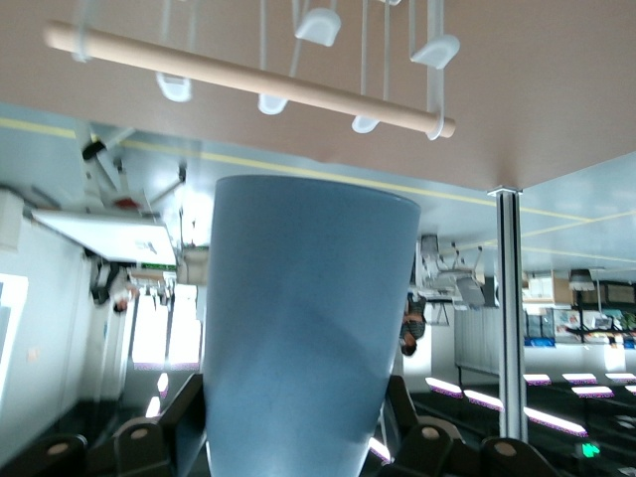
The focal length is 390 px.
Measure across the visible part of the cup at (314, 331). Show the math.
True size ≈ 7.1 cm
Edge pixels: (206, 323), (397, 338)
Apparent size = √((397 − 206)² + (338 − 323)²) = 192 px
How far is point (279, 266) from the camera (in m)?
0.121
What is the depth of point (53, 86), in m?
0.548
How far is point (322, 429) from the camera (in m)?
0.131
